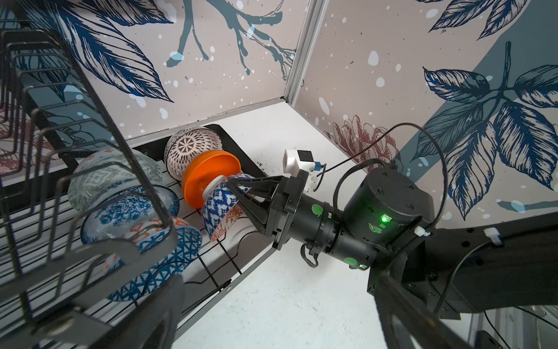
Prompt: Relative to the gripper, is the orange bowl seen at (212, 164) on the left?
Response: yes

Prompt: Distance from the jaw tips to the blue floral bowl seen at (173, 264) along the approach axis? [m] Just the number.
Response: 0.125

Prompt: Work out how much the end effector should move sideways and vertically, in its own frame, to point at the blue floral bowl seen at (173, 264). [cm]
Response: left 14.0 / down 14.0

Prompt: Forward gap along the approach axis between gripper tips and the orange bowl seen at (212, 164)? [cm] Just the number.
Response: 25.7

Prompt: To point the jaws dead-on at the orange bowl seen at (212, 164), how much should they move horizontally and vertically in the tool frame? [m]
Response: left 0.113 / down 0.060

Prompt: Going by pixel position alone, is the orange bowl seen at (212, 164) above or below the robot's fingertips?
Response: above

